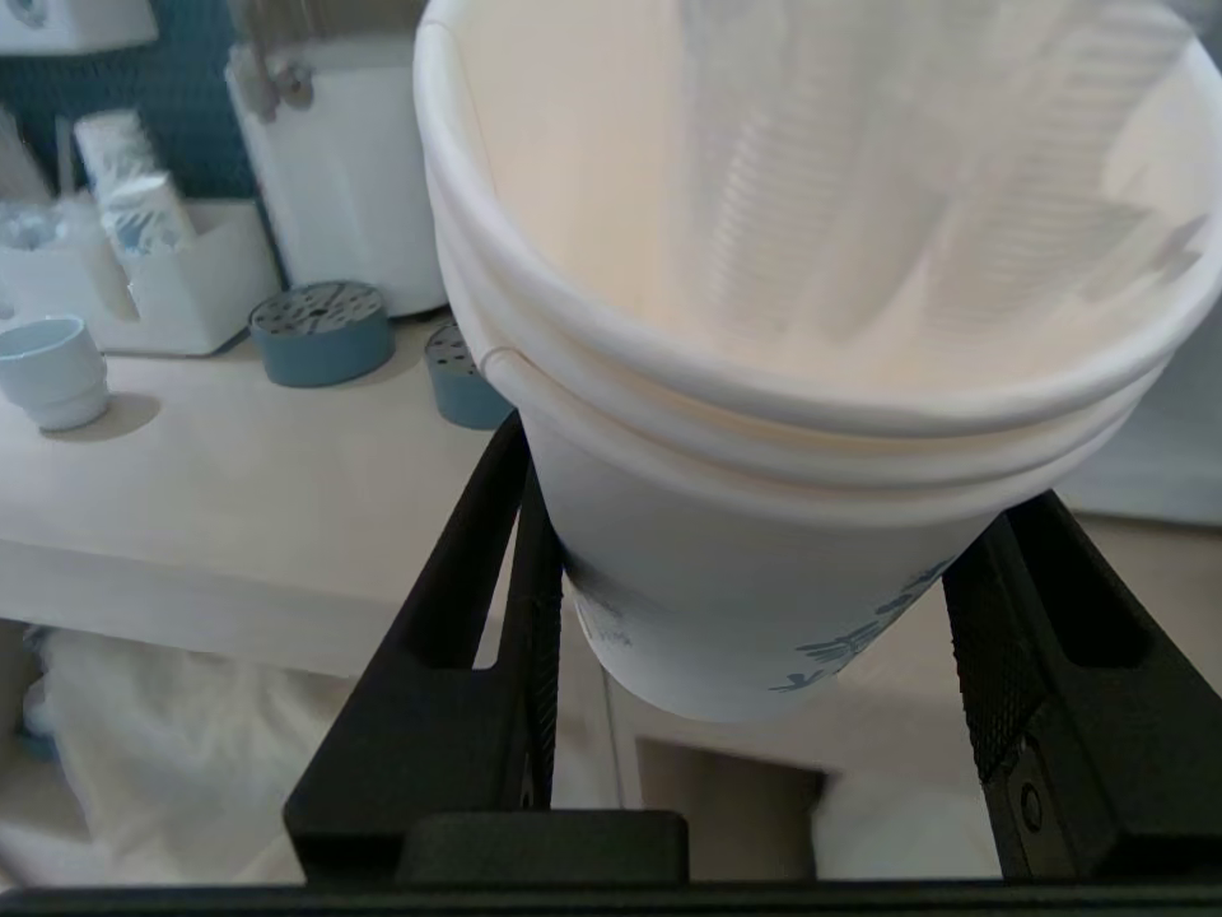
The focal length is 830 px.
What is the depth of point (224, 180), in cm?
85.1
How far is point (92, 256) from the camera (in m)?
0.76
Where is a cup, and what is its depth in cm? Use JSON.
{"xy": [43, 361], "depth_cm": 65.9}
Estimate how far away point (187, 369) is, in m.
0.78
